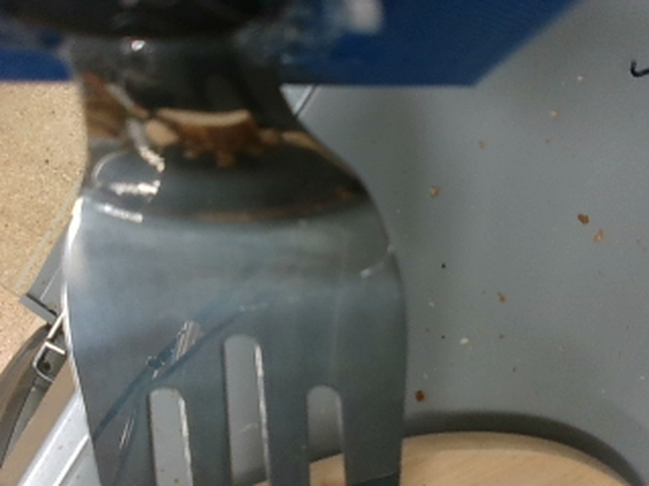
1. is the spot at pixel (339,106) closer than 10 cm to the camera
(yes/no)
No
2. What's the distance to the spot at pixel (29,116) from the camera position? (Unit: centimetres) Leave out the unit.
37.1
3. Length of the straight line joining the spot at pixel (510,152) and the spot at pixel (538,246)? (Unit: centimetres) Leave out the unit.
2.4
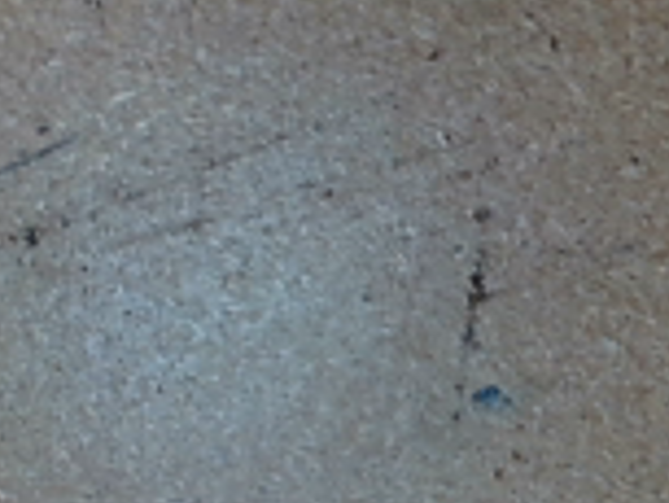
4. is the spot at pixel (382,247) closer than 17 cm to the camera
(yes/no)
No
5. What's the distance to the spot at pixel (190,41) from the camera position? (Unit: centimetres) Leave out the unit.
24.5
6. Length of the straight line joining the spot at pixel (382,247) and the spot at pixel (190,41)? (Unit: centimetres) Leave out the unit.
5.2
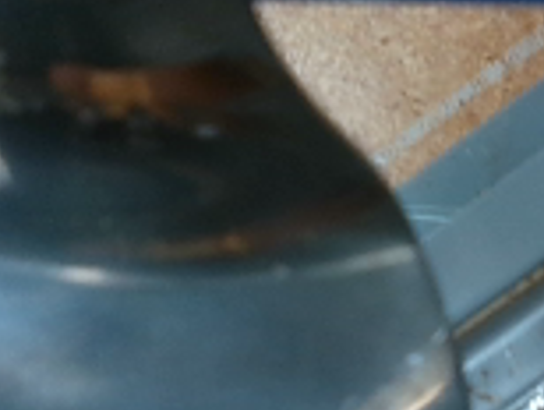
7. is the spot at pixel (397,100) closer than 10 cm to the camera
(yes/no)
No
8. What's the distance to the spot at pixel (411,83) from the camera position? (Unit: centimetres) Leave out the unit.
22.8
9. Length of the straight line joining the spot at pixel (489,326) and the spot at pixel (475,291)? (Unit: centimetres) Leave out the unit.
0.7
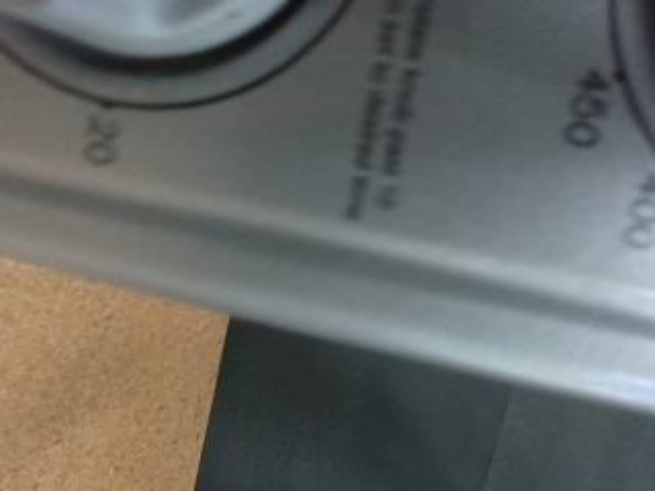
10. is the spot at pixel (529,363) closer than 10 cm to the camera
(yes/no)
Yes
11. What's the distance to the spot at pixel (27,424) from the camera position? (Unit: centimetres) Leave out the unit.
24.4
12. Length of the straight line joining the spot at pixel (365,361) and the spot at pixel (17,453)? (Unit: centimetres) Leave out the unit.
22.5
